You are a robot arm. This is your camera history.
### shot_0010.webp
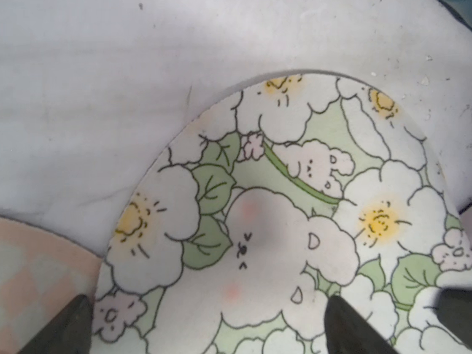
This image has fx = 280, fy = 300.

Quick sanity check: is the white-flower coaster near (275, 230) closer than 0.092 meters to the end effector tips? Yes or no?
yes

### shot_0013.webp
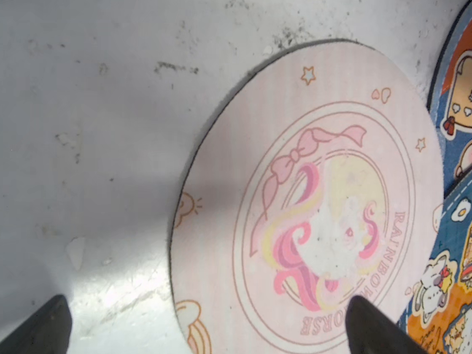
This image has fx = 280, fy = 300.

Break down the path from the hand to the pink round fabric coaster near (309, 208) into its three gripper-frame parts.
right 0.047 meters; up 0.000 meters; forward 0.052 meters

